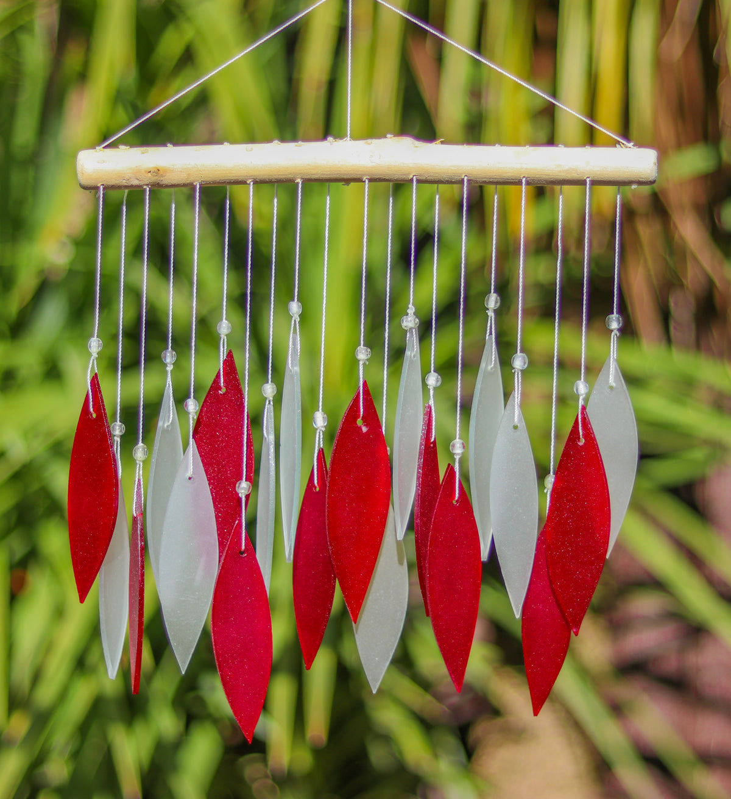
[request] Compute the depth of the red petal-shaped glass piece near <357, 500> in camera coordinates. In cm, please. Just the number.
[reply] 42.7
[request] Depth reading at the hanging string near <463, 263> in cm? Just the number.
[reply] 43.6
[request] Looking at this photo, what's the depth of the white petal-shaped glass piece near <290, 446> in cm? Just the number.
[reply] 43.9
